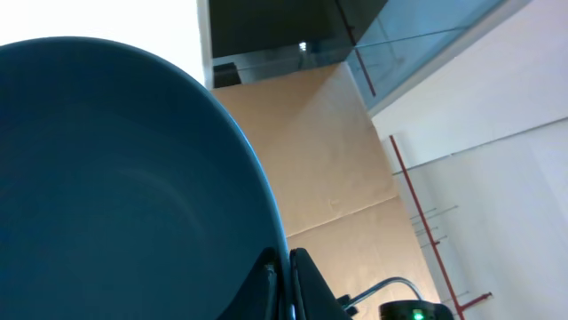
Is point [308, 145] less than 200 cm away from where the picture was taken? (Y/N) Y
Is point [541, 177] less than 300 cm away from where the picture was taken? (Y/N) Y
Is point [273, 285] less than 10 cm away from where the picture was taken? (Y/N) Y
Is point [528, 27] less than 160 cm away from where the picture was taken? (Y/N) Y
Is point [300, 100] less than 40 cm away from where the picture was taken? (Y/N) N
Is point [64, 27] less than 60 cm away from where the picture was taken? (Y/N) Y
Determine the distance from point [308, 145] to point [64, 27]. Round it. Tell me briefly. approx 52 cm
